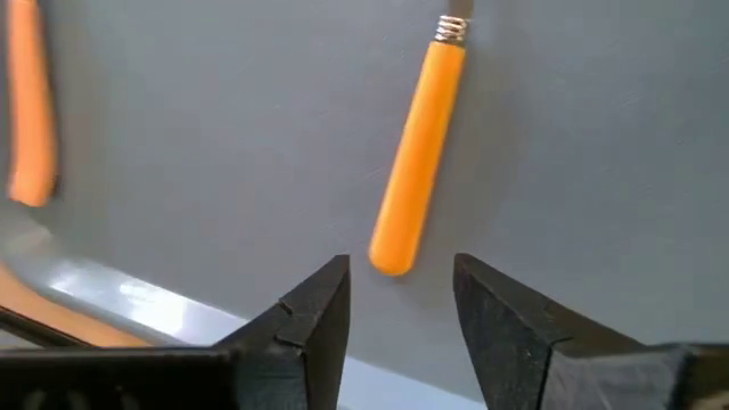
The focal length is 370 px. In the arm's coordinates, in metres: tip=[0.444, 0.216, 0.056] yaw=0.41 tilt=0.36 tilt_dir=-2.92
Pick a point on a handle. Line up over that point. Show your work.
Handle: at (403, 211)
Going straight down, the gripper lands at: (440, 213)
Error right in the picture: about -0.014 m
Error up in the picture: about 0.002 m
Picture right, in the arm's axes = (cos(yaw), sin(yaw)) = (cos(0.41), sin(0.41)) = (0.917, 0.399)
Picture up, in the arm's axes = (-sin(yaw), cos(yaw)) = (-0.399, 0.917)
Move = error right * picture right + error up * picture up = -0.014 * (0.917, 0.399) + 0.002 * (-0.399, 0.917) = (-0.014, -0.004) m
Target = tip + move = (0.444, 0.216) + (-0.014, -0.004) = (0.430, 0.212) m
Distance to move = sqrt((-0.014)^2 + (-0.004)^2) = 0.015 m
Already lined up (within 0.02 m)? 0.015 < 0.02, so yes
